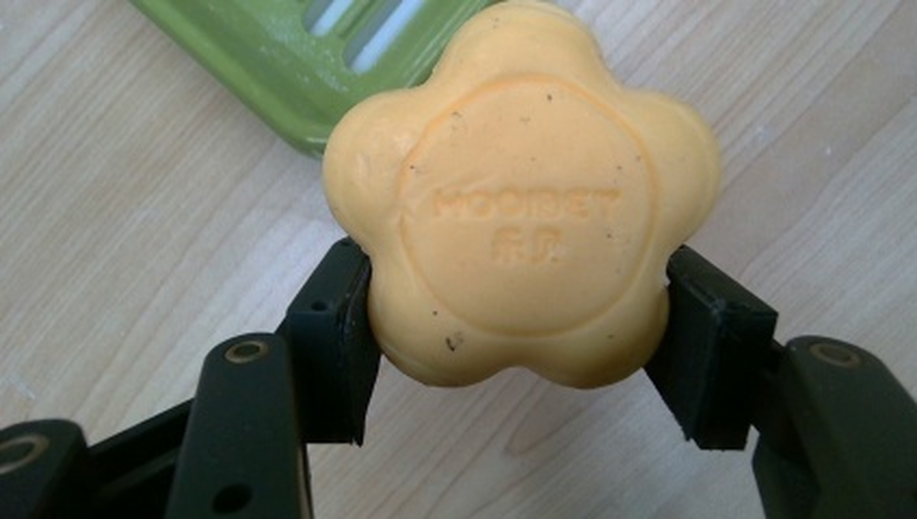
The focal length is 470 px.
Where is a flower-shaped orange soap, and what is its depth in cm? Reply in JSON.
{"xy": [524, 176], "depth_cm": 5.8}
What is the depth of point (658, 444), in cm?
14.9
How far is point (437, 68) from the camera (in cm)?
6.4
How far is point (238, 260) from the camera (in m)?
0.158
